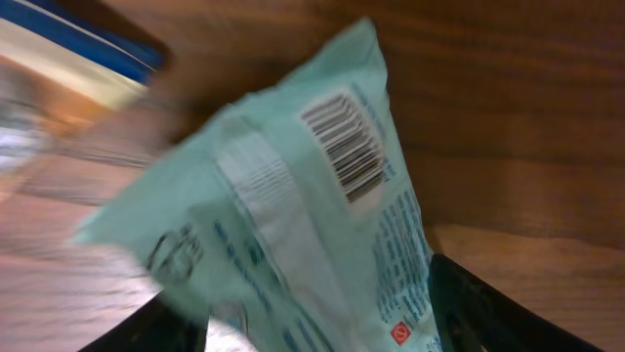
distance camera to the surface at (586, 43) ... 0.109 m
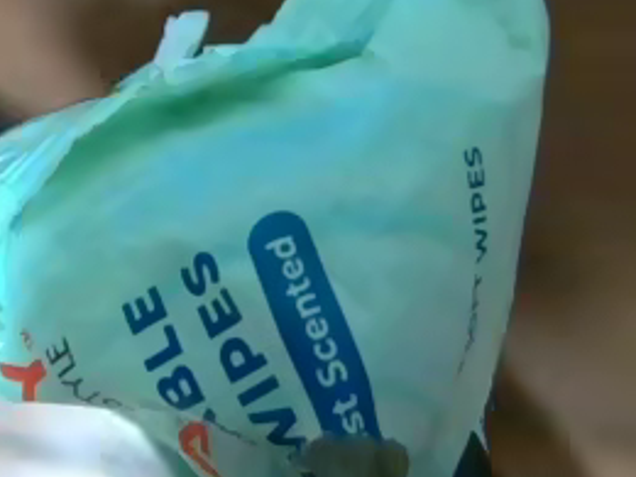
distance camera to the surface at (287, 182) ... 0.081 m
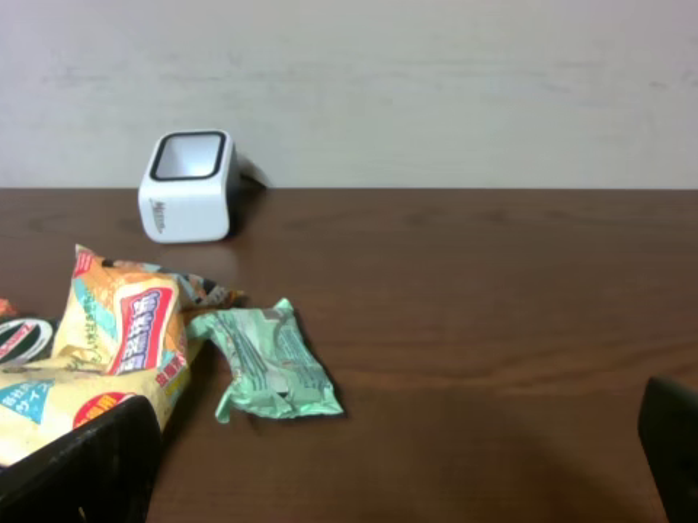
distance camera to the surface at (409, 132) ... 0.585 m
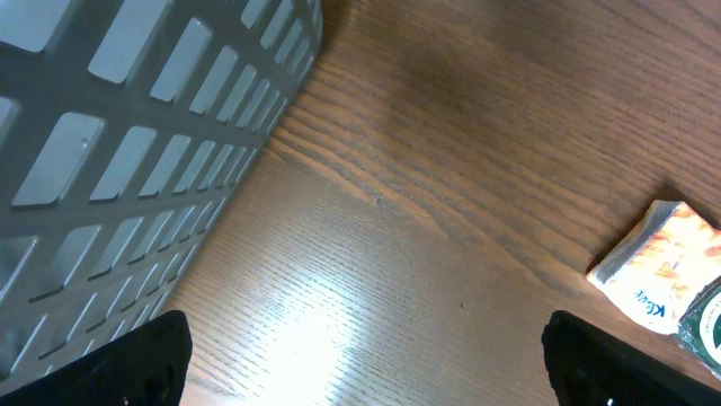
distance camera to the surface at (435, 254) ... 0.271 m
